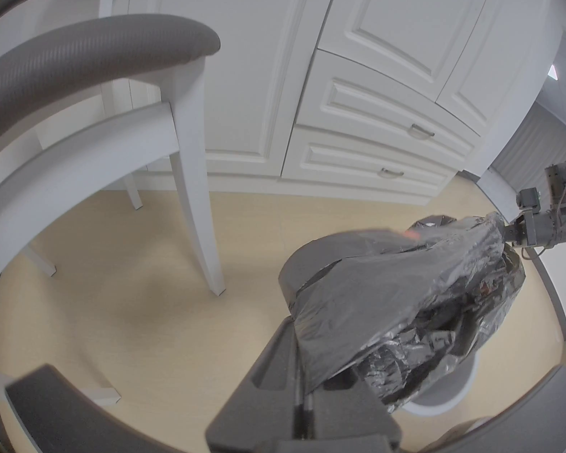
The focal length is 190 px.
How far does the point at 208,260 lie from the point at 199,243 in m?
0.051

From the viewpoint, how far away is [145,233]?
45.7cm

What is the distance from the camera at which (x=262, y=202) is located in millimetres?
607

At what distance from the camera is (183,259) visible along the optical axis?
43.9cm

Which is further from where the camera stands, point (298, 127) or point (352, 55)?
point (298, 127)

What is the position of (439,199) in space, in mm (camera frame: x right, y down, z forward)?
(964, -167, 918)

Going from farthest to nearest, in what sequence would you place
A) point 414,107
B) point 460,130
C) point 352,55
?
point 460,130 → point 414,107 → point 352,55

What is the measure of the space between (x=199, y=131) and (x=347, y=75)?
0.388 meters

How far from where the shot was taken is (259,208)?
0.591 m

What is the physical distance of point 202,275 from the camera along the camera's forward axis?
42.3 cm

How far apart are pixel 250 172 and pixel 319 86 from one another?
0.304 meters

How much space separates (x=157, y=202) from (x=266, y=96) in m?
0.440

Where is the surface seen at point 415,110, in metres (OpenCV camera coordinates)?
(0.369, -0.331, 0.394)

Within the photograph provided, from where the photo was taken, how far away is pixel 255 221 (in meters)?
0.556

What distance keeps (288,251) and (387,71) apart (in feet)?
1.751

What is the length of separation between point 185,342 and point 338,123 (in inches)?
24.35

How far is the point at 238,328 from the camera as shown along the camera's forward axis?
1.201 ft

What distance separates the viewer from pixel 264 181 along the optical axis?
0.587m

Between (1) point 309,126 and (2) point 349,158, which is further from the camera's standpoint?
(2) point 349,158

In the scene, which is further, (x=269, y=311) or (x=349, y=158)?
(x=349, y=158)

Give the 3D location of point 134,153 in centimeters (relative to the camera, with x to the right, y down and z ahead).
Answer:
(-10.3, -4.8, 10.5)

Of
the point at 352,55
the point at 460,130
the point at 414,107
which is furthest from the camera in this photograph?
the point at 460,130

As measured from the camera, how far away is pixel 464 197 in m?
1.084
